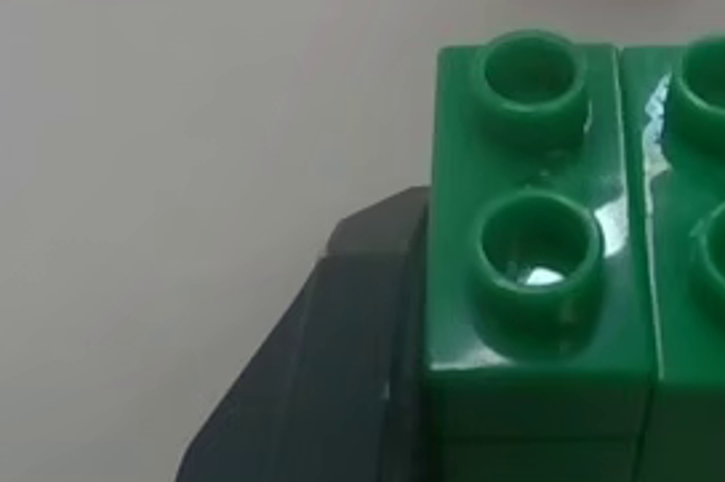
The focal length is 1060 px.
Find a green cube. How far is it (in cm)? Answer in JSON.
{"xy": [539, 352], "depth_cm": 7.2}
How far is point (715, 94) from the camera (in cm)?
8.8
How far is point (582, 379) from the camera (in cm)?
7.2
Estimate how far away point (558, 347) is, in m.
0.072
